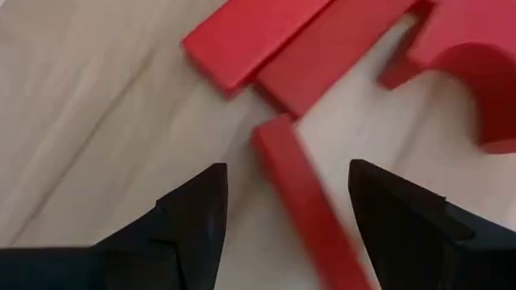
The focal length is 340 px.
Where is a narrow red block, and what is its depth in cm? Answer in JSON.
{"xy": [308, 202], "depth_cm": 11.3}
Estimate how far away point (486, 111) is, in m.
0.144
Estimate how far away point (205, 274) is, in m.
0.076
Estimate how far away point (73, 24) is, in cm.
14.6
